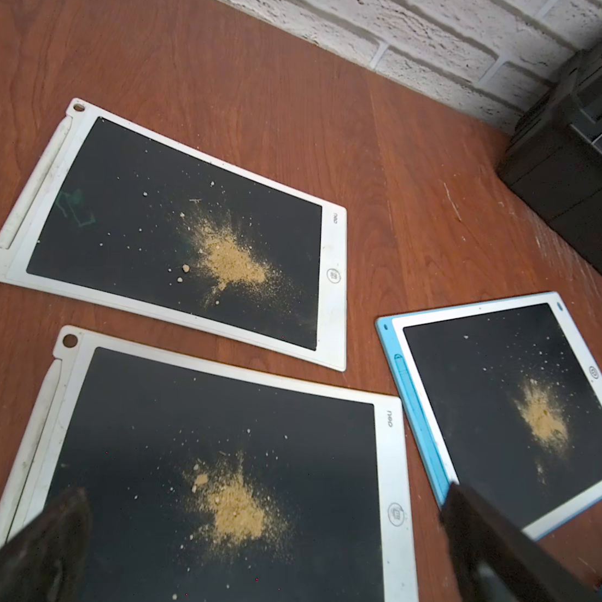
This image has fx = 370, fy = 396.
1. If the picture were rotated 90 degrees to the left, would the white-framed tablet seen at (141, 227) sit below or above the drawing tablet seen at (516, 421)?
below
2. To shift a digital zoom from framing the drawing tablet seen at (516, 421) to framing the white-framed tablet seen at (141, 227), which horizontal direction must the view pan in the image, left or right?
left
